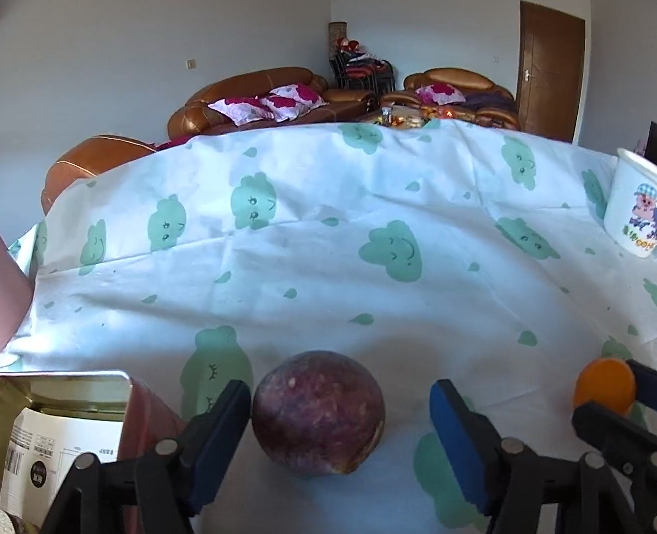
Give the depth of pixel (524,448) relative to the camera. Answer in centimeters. 6.0 cm
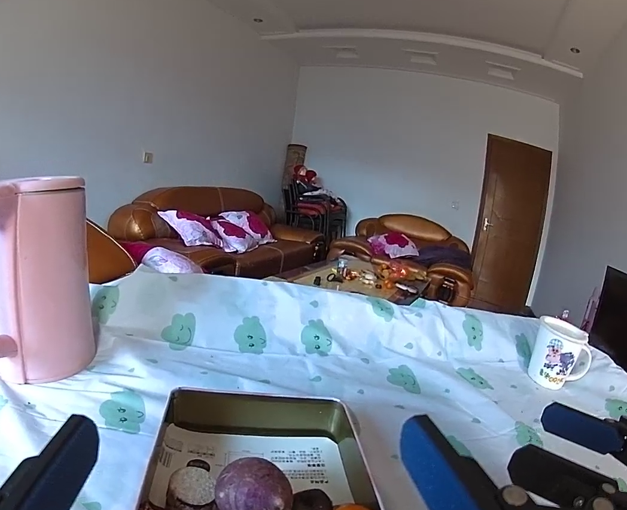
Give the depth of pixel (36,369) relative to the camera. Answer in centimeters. 28.5 cm
